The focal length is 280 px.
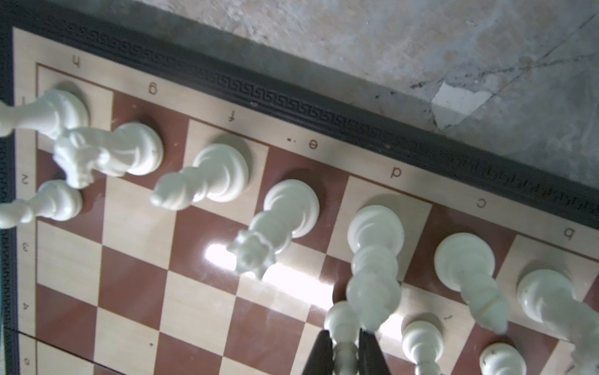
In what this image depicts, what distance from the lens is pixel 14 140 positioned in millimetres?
135

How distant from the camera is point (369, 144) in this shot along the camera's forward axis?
0.316 feet

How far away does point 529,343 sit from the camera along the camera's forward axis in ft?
0.317

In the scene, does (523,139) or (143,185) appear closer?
(523,139)

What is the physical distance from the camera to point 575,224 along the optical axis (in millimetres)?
83

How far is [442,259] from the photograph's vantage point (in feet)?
0.302

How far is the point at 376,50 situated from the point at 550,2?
0.059 meters

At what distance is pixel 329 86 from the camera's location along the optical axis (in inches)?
4.31

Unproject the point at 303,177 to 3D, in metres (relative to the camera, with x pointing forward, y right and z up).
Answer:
(0.105, 0.002, 0.003)

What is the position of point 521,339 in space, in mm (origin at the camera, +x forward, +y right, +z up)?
(97, 84, -54)

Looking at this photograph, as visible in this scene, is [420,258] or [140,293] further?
[140,293]

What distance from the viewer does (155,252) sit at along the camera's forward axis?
5.16 inches

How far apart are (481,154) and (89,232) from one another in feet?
0.526

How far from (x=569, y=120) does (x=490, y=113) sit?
2.7 cm

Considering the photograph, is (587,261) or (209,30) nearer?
(587,261)

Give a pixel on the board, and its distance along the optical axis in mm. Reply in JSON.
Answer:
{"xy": [190, 306], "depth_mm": 133}

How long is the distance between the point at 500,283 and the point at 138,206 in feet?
0.471

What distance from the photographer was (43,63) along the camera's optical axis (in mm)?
123
